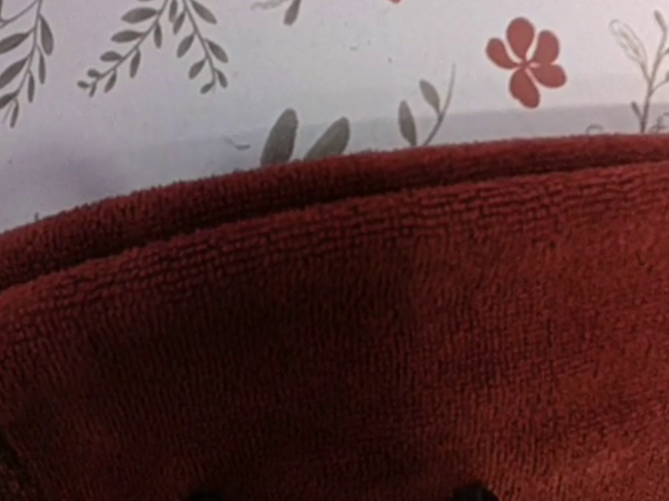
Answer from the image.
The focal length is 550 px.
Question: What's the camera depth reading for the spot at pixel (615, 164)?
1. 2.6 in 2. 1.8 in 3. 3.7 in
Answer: 3. 3.7 in

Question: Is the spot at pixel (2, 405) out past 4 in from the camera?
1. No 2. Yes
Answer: 1. No

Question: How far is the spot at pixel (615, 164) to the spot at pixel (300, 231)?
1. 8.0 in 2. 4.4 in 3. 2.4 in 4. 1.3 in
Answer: 3. 2.4 in

